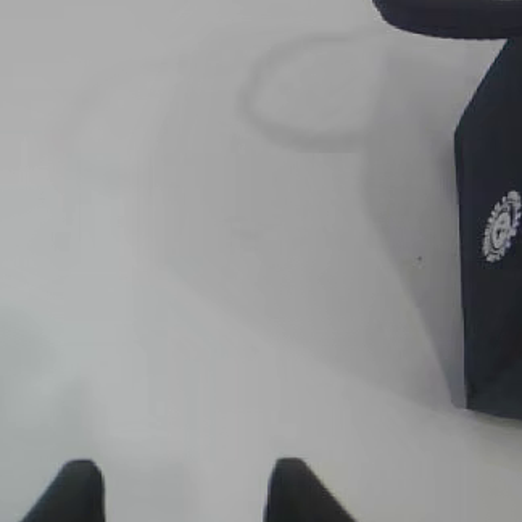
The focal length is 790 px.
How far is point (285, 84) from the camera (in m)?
0.558
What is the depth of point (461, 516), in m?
0.364
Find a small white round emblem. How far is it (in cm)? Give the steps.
Location: (501, 227)
Edges: (490, 262), (514, 192)
Size in pixels = sqrt((514 - 490)**2 + (262 - 192)**2) = 74 px
Actual size ~ 3.4 cm
Distance = focal length * actual size / size in pixels = 790 * 3.4 / 74 = 36.3 cm
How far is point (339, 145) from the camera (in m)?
0.518
